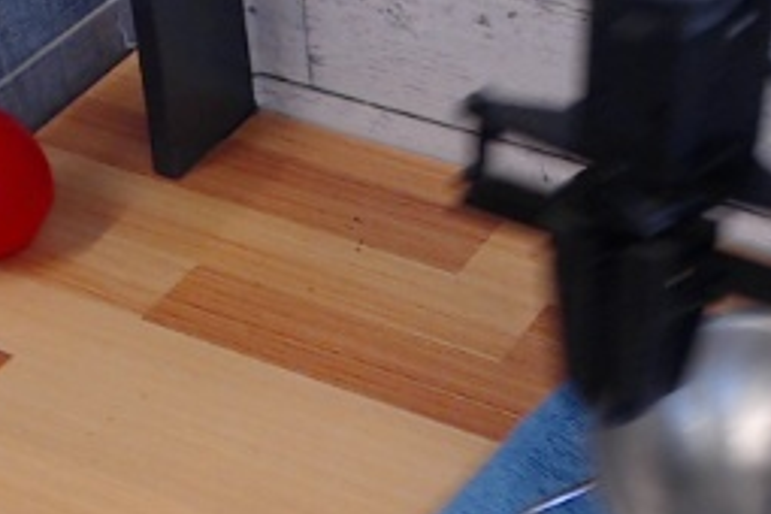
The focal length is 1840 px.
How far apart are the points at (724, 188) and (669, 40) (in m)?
0.035
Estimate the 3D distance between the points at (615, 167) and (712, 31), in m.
0.037
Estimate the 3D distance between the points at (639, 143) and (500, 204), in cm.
5.1
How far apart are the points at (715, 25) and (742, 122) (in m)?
0.034
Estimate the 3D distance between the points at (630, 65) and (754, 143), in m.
0.043
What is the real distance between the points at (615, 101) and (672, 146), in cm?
1.7
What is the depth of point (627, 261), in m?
0.443
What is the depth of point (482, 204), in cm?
46.1
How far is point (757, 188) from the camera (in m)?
0.415
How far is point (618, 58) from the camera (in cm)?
41.1
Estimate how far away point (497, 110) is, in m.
0.449
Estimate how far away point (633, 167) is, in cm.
42.2
